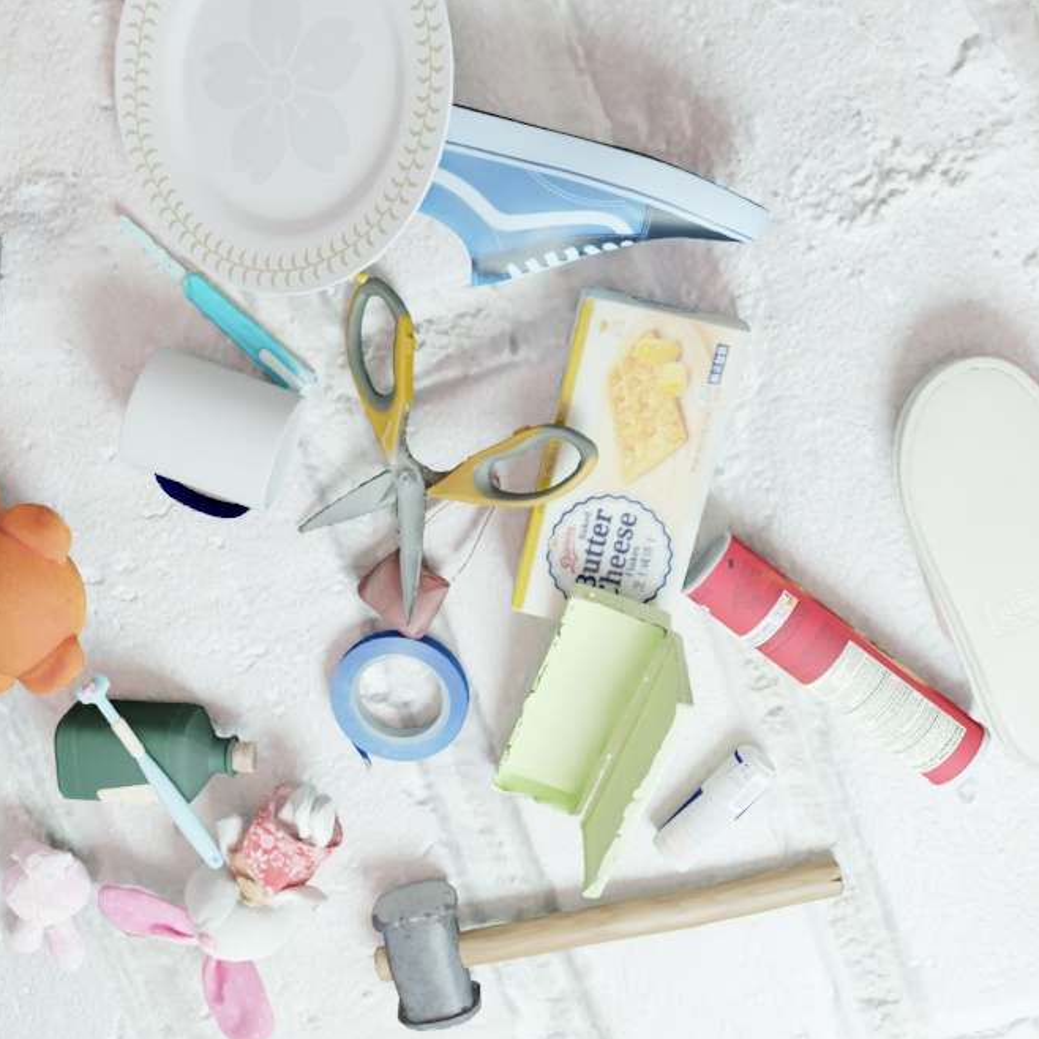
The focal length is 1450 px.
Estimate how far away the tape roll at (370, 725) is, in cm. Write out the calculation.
Endpoints: (330, 696), (470, 696)
Actual size ≈ 9.6 cm
Apparent size = 470 − 330 = 140 px
Distance from the camera = focal length × actual size / apparent size = 1450 × 9.6 / 140 = 99.4 cm
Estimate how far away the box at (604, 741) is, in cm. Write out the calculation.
Endpoints: (683, 649), (582, 892)
Actual size ≈ 16.8 cm
Apparent size = √((683 − 582)² + (892 − 649)²) = 263 px
Distance from the camera = focal length × actual size / apparent size = 1450 × 16.8 / 263 = 92.6 cm
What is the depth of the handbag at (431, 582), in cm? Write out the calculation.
Endpoints: (486, 508), (411, 638)
Actual size ≈ 9.9 cm
Apparent size = √((486 − 411)² + (638 − 508)²) = 150 px
Distance from the camera = focal length × actual size / apparent size = 1450 × 9.9 / 150 = 95.7 cm
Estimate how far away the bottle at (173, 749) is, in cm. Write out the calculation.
Endpoints: (54, 750), (255, 750)
Actual size ≈ 13.8 cm
Apparent size = 255 − 54 = 201 px
Distance from the camera = focal length × actual size / apparent size = 1450 × 13.8 / 201 = 99.6 cm
